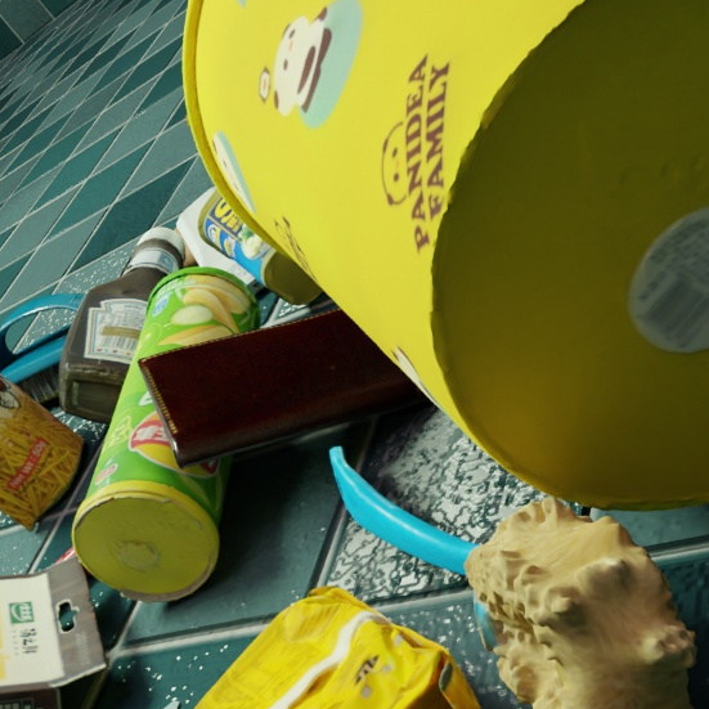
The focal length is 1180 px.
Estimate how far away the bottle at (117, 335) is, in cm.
80.4
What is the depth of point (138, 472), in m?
0.609
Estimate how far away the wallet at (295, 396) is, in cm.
58.2
